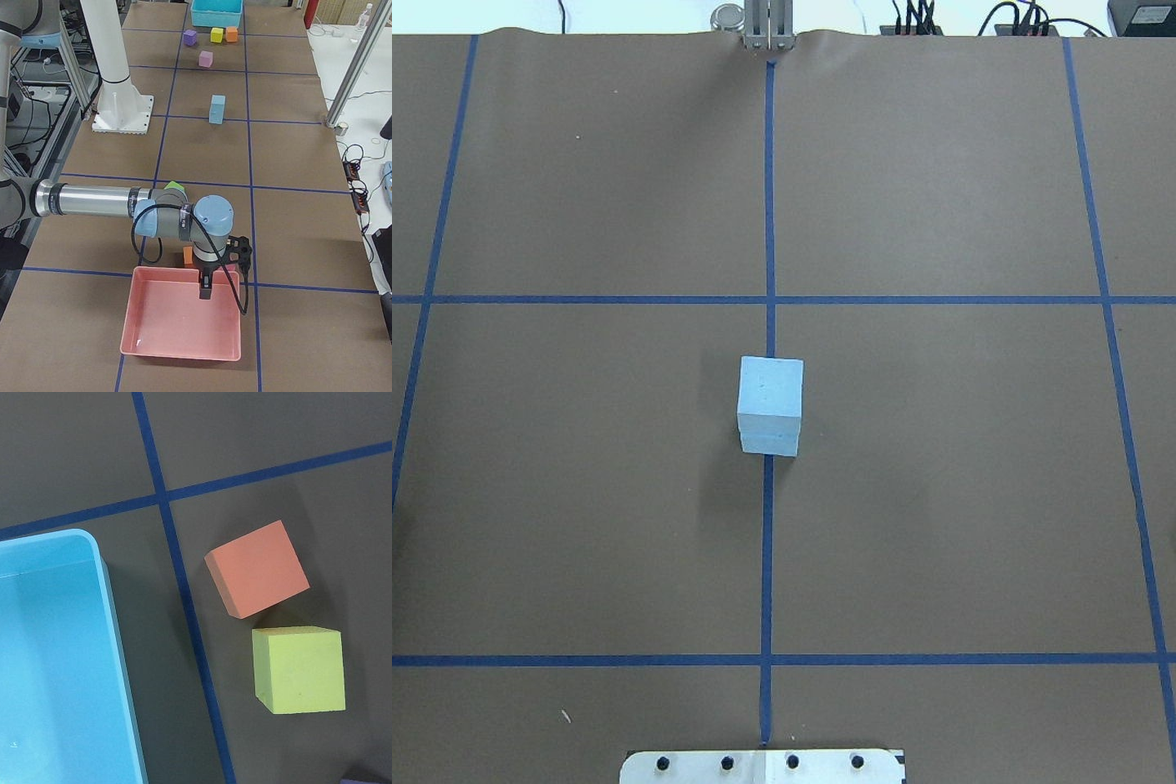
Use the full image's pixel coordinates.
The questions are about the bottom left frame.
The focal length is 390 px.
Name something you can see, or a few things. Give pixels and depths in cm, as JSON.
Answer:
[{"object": "orange cube", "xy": [258, 568], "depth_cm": 31.7}, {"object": "turquoise box", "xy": [17, 661], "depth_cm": 35.0}, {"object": "yellow cube", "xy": [299, 669], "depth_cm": 31.6}]

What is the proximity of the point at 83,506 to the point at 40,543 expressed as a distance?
0.109 meters

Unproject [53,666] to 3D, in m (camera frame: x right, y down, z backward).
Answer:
(-0.131, 0.073, -0.354)

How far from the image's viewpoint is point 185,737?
367 millimetres

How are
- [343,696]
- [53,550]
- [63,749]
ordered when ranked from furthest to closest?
[63,749], [343,696], [53,550]

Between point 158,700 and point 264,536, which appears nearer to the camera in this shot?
point 264,536

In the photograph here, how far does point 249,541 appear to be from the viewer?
317 mm

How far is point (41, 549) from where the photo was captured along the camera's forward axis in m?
0.280

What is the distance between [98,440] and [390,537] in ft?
0.972

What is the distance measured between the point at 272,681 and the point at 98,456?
10.08 inches

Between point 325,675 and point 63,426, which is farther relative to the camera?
point 63,426

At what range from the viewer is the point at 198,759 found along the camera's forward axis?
368 mm

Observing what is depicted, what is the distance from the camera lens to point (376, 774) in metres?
0.382

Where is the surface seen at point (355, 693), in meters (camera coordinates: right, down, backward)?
(0.155, 0.103, -0.382)

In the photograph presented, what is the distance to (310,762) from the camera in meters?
0.377

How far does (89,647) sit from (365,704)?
27.3cm

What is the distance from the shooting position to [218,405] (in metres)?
0.372

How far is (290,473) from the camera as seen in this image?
1.241 feet
